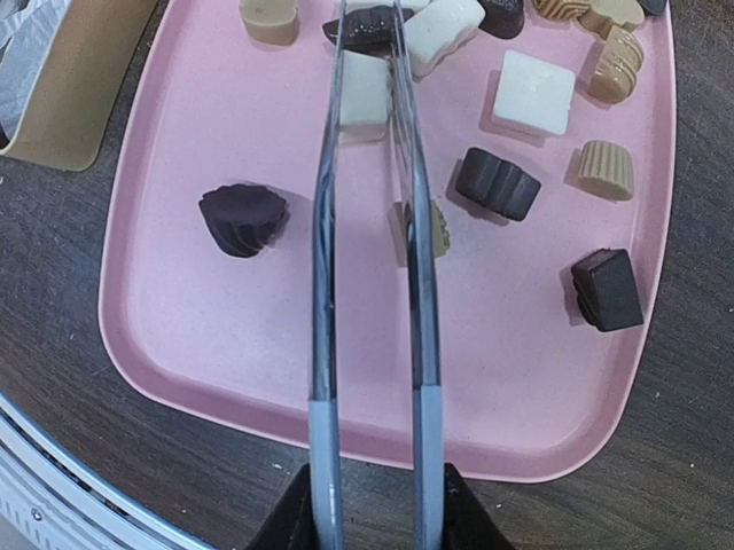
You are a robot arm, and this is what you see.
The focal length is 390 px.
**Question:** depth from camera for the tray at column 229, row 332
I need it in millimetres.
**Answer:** ~145 mm.

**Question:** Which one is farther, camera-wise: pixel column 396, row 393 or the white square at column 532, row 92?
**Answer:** Pixel column 396, row 393.

